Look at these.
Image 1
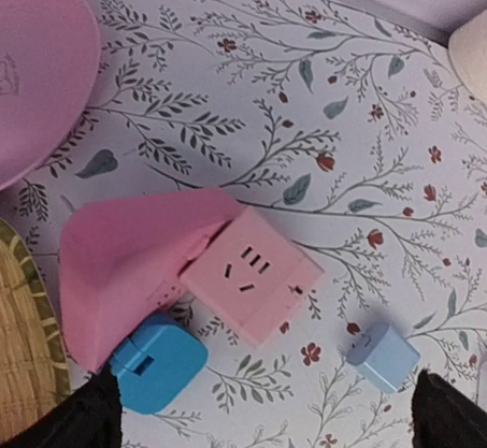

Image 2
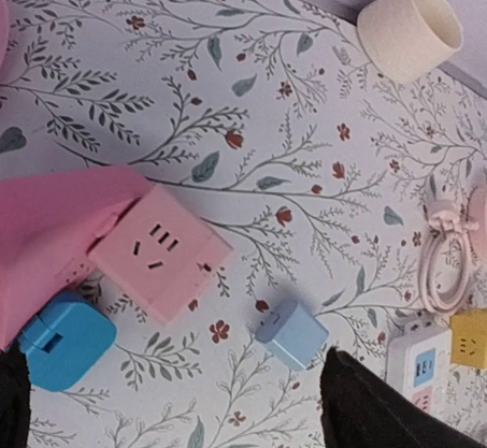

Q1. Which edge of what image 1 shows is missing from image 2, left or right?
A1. Left

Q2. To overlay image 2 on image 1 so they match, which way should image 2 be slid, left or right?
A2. Right

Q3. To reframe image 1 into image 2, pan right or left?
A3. Right

